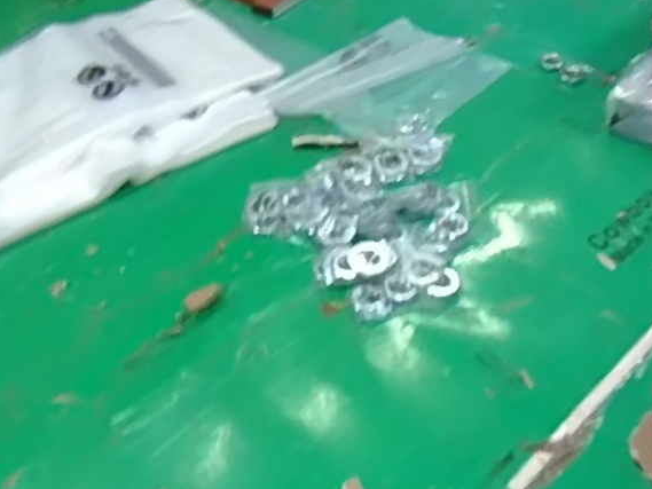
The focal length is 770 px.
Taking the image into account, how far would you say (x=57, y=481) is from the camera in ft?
1.825

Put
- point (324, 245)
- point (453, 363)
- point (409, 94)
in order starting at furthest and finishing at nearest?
1. point (409, 94)
2. point (324, 245)
3. point (453, 363)

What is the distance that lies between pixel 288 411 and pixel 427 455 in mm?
108

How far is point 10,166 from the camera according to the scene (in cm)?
76.9

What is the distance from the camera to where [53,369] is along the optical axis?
24.71 inches

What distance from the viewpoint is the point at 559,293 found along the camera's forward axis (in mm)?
643

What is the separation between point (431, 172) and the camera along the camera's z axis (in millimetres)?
744

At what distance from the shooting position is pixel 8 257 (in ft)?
2.325

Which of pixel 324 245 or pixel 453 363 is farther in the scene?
pixel 324 245

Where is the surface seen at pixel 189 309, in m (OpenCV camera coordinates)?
(-0.114, 0.054, 0.657)

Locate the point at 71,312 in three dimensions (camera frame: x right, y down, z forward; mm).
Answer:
(-216, 57, 669)

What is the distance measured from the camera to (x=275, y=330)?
0.634 m

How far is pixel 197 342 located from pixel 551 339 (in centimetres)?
28.4

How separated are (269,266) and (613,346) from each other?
293 mm

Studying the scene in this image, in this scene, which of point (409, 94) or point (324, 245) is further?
point (409, 94)

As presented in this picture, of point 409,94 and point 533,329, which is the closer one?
point 533,329

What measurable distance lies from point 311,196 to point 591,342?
0.280 m

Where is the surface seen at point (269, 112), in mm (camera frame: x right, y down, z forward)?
(-60, -141, 813)

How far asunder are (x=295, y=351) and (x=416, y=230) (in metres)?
0.156

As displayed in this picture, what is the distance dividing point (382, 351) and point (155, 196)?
0.931ft

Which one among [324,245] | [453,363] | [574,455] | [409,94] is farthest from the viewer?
[409,94]

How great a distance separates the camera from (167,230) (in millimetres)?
724

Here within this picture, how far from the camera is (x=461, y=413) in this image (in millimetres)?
568
